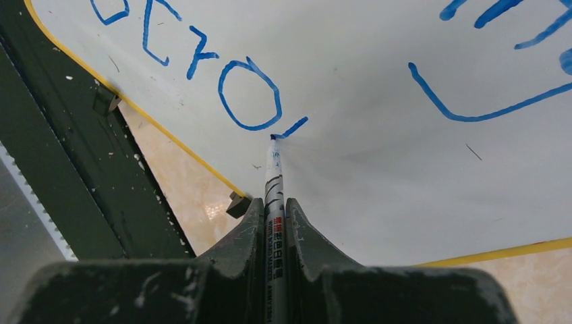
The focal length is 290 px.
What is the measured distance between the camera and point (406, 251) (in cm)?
20.4

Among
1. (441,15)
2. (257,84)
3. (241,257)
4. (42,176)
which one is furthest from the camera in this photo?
(42,176)

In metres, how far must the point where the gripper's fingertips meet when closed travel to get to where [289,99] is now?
0.060

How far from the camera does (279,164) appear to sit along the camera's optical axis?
0.165 meters

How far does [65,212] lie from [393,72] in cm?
33.6

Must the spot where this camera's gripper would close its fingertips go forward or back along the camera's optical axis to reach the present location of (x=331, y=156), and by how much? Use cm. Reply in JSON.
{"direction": "forward", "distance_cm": 3.1}

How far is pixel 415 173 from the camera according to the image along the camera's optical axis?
159mm

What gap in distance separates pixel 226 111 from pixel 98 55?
11.7 centimetres

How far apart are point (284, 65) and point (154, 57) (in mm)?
100

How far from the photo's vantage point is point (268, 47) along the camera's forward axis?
15.0cm

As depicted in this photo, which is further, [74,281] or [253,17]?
[253,17]

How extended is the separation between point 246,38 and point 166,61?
0.237 feet

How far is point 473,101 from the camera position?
0.395 ft

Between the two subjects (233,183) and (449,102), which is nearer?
(449,102)

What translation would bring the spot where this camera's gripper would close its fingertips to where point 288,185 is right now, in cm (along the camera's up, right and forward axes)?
(0.4, 0.5, 7.0)

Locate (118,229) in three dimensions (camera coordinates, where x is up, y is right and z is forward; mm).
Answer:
(-68, -176, 302)

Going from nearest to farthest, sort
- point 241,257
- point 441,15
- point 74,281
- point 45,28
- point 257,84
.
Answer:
point 74,281 → point 241,257 → point 441,15 → point 257,84 → point 45,28

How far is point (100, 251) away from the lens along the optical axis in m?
0.307

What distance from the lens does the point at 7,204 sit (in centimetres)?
29.8

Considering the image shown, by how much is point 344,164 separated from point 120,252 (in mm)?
264

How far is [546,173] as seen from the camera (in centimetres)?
12.6

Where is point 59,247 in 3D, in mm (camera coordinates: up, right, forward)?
(-89, -244, 309)

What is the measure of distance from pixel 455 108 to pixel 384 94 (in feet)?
0.102

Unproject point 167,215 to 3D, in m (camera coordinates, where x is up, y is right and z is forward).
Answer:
(-0.053, -0.122, 0.299)

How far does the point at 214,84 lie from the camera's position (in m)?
0.186

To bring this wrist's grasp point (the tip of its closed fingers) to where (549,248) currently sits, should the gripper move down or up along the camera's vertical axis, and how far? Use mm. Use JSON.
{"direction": "down", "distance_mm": 23}

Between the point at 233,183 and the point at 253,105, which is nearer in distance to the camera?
the point at 253,105
